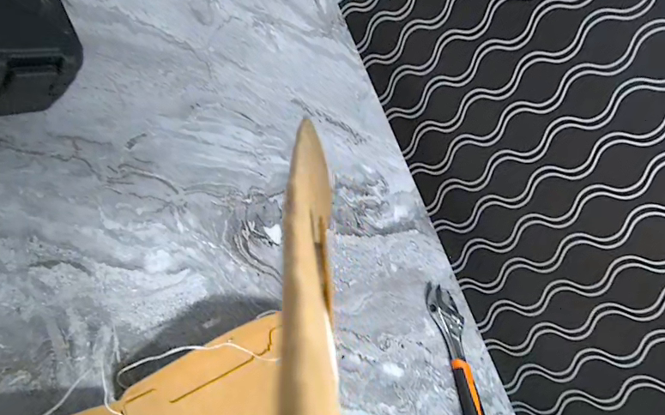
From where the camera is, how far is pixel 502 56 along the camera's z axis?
73.1cm

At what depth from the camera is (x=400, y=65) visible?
816mm

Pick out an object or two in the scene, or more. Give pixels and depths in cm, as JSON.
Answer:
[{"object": "wrench", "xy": [468, 394], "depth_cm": 63.5}]

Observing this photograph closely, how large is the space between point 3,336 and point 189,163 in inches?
7.85

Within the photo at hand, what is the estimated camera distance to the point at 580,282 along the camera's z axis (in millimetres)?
692

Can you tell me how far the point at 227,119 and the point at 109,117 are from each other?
0.405 feet

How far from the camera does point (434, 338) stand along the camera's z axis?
0.646 meters

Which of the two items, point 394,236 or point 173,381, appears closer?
point 173,381

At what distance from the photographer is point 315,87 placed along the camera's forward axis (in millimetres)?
664

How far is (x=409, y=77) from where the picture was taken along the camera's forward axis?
2.659 feet

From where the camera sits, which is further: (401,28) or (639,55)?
(401,28)

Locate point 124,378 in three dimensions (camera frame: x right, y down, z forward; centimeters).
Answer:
(-13.3, 10.2, 35.8)

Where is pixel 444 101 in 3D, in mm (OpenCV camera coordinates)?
(147, -132, 780)

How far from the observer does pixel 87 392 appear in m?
0.337

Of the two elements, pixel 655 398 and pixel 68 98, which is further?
pixel 655 398

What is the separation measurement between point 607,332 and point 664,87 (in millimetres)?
261

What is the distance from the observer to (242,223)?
1.606 ft

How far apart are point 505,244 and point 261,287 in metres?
0.384
